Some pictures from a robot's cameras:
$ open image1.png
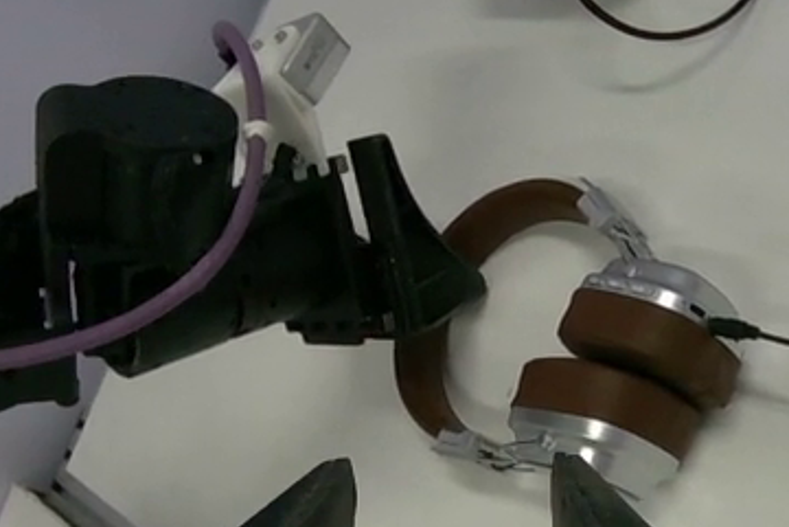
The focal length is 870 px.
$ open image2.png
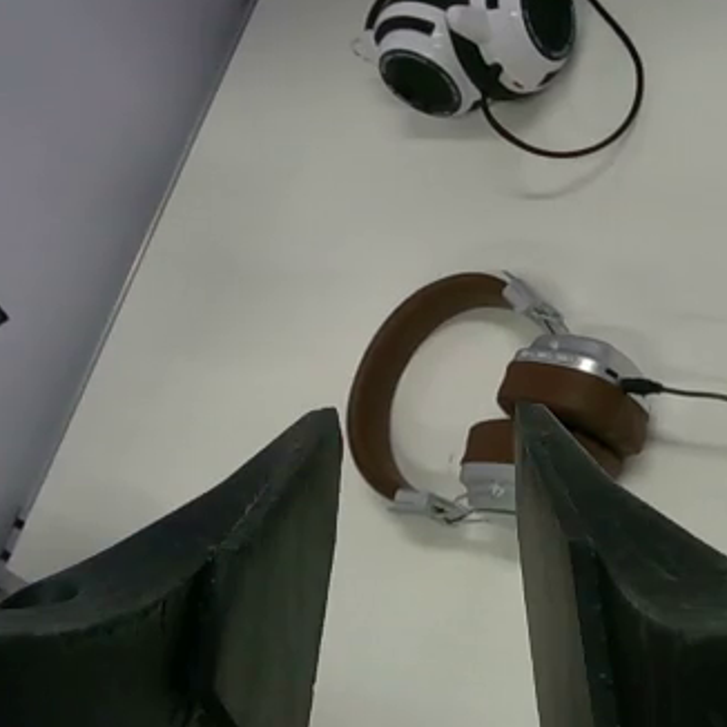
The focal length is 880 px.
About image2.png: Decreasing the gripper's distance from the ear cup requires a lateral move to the right.
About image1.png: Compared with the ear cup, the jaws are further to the left in the image.
